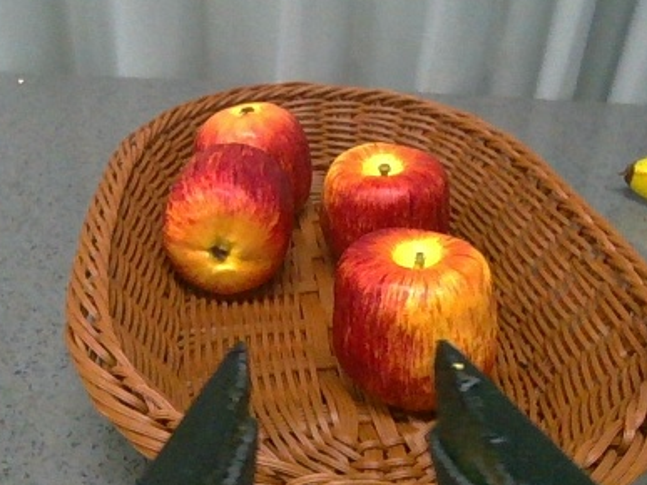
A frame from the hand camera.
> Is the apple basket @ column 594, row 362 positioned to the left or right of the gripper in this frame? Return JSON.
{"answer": "right"}
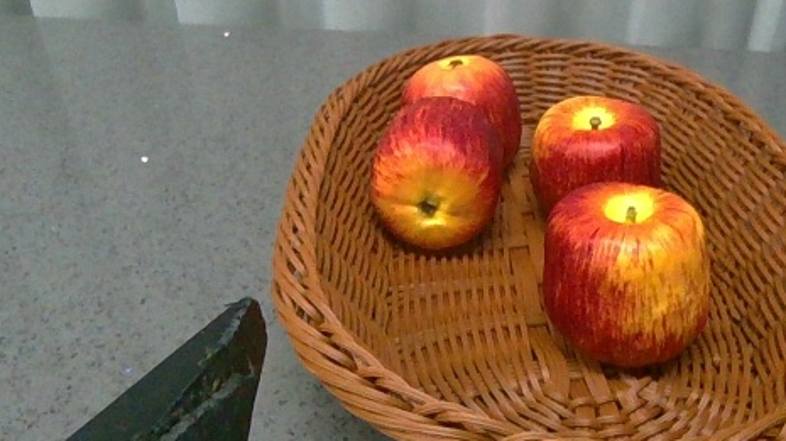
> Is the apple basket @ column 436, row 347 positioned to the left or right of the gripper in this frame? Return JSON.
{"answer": "left"}
